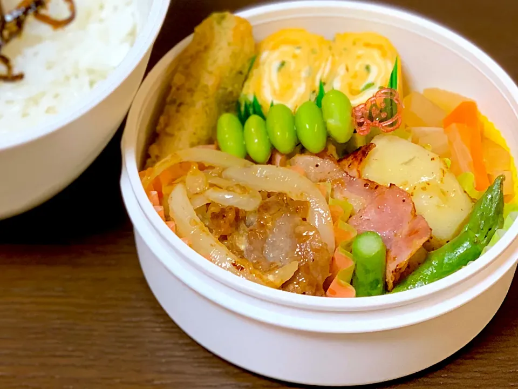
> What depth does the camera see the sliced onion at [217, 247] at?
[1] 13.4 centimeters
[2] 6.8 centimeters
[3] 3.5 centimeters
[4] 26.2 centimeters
[4] 26.2 centimeters
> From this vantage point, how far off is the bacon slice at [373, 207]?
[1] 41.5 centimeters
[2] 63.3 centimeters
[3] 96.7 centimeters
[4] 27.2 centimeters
[4] 27.2 centimeters
